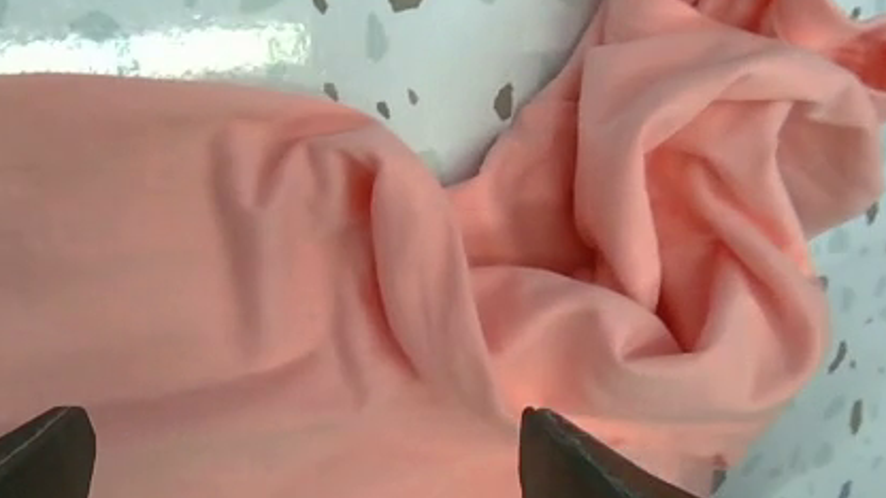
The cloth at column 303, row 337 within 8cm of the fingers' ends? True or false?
false
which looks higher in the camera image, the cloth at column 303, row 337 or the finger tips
the cloth at column 303, row 337
